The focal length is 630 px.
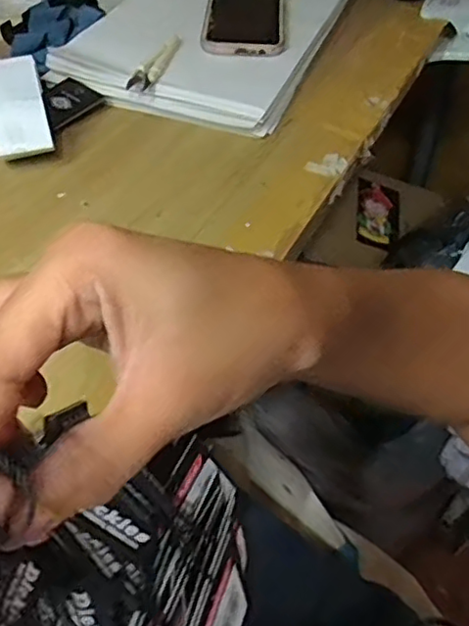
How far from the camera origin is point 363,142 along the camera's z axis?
54.5 centimetres

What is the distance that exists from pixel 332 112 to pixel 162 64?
0.534 ft

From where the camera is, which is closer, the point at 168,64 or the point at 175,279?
the point at 175,279

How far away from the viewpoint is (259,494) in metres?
0.646

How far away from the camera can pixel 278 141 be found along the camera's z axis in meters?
0.528

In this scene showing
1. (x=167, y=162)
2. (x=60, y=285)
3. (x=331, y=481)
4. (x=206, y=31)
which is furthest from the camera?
(x=331, y=481)

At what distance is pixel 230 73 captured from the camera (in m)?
0.548

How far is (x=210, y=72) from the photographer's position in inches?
21.68

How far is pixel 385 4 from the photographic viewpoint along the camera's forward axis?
2.311ft

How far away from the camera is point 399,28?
0.677 metres

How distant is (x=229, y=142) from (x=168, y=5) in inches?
10.33

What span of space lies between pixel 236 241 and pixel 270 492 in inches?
11.69

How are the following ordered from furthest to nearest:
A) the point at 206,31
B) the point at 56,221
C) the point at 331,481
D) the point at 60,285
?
the point at 331,481 > the point at 206,31 > the point at 56,221 > the point at 60,285

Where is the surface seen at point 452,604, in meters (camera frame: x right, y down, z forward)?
(0.379, 0.501, 1.152)

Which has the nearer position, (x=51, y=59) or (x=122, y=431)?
(x=122, y=431)

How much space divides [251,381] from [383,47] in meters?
0.577

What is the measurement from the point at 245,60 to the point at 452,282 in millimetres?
367

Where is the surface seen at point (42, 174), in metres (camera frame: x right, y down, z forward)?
(-0.155, -0.112, 0.500)

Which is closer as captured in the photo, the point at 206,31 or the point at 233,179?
the point at 233,179

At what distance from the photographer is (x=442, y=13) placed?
674 millimetres

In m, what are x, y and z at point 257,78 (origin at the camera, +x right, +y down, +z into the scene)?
(0.021, -0.211, 0.548)

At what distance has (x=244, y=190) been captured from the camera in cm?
49.2

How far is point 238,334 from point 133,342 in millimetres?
28
